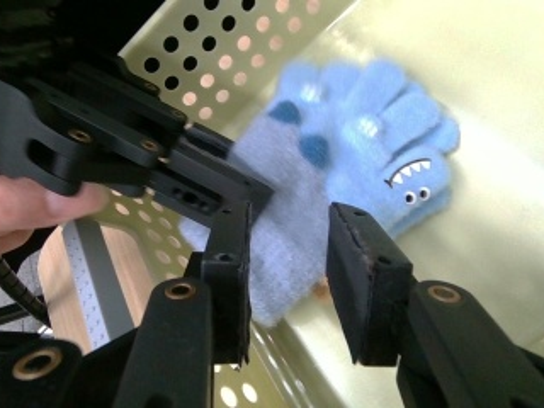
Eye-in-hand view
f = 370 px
> The spot at pixel (72, 191) or the glove @ (369, 143), which one's closer?
spot at pixel (72, 191)
> I need to know which of the spot at pixel (526, 186) and the spot at pixel (378, 252) is farther from the camera.
spot at pixel (526, 186)
> Please report the distance between the lens and the spot at pixel (221, 126). Give it in cm.
24.7
> From where this photo was taken, how far away is the spot at pixel (427, 104), in cm?
17.1
> depth from camera for the spot at pixel (296, 79)
Give it in cm.
18.3
> How far from the camera would you say the spot at pixel (7, 243) is, in cm?
15.4
> What's the straight distance from the spot at pixel (7, 243) over to the glove @ (369, 143), in cm?
16.6
> Next, the distance between the spot at pixel (72, 191) and the spot at pixel (378, 252). Give it in cm.
9.0
